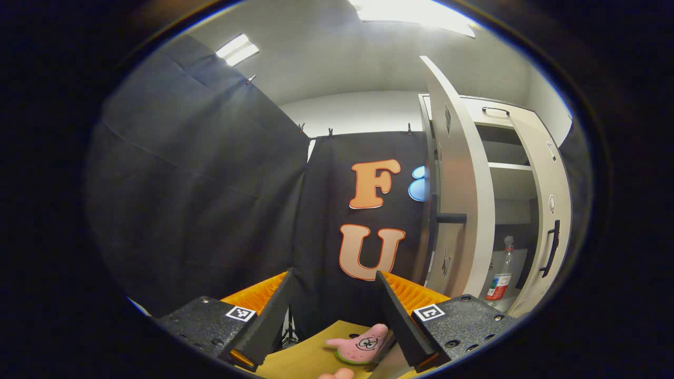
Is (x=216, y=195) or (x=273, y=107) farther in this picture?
(x=273, y=107)

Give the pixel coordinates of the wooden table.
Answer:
(305, 360)

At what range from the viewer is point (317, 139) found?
1.19 m

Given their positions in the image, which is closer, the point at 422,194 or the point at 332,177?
the point at 422,194

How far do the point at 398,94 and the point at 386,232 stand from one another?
63.53 inches

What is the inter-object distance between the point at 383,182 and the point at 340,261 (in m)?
0.52

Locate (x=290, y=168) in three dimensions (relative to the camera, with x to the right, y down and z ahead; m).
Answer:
(-0.246, -0.147, 0.894)

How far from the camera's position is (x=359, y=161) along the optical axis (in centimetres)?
97.7

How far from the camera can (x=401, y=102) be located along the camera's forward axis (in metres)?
1.38

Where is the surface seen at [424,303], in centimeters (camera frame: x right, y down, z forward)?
(5.9, 8.4, 7.6)

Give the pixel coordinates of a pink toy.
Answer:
[360,341]

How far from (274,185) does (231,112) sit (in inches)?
16.54

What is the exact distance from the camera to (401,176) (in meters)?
0.84

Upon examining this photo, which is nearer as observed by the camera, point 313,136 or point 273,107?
point 273,107

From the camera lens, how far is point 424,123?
1.289 ft

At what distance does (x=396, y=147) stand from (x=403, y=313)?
38.75 inches

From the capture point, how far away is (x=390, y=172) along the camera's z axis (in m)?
0.88

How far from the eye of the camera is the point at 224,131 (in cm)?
47.0

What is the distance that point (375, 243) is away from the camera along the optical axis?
30.52 inches
